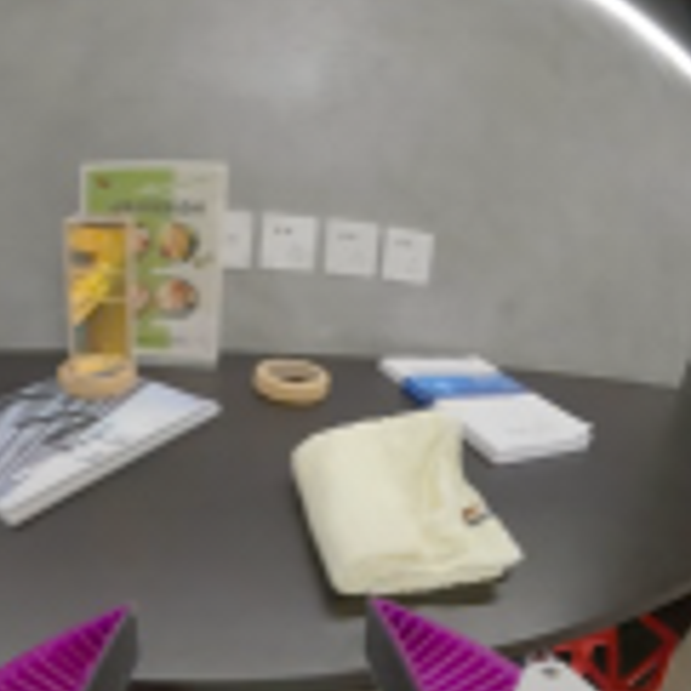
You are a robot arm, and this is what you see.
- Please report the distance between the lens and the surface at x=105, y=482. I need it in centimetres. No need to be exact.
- 43 centimetres
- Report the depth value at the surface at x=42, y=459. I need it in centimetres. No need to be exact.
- 43 centimetres
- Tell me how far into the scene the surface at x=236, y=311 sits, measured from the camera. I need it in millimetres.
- 800 millimetres
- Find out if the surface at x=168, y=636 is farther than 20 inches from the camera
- Nope
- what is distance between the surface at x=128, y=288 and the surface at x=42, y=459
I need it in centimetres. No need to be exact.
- 25 centimetres
